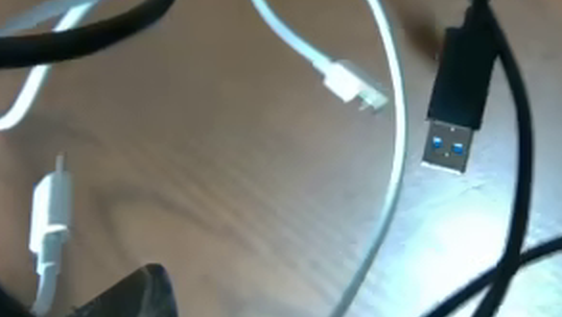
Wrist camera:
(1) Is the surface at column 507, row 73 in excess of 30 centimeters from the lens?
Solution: No
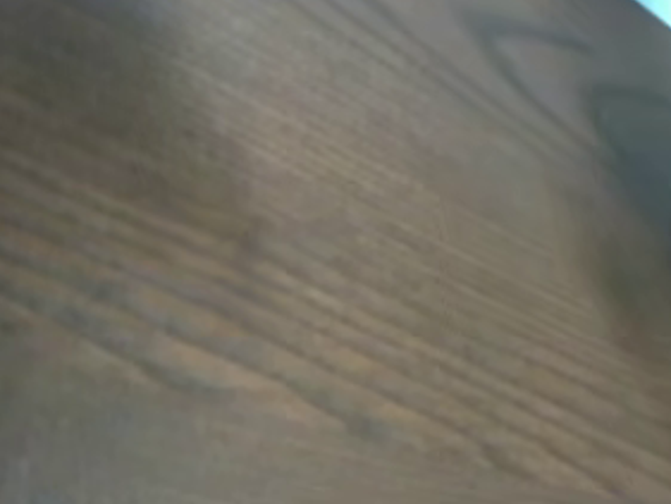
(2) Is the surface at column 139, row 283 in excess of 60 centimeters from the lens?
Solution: No
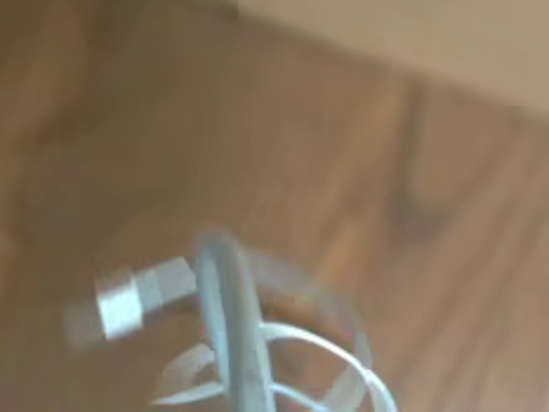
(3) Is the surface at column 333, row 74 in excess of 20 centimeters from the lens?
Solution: Yes
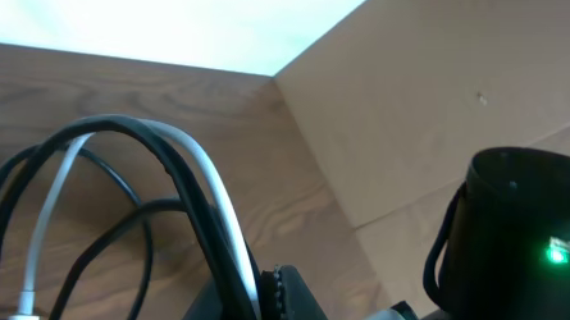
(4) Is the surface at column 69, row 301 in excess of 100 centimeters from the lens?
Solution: No
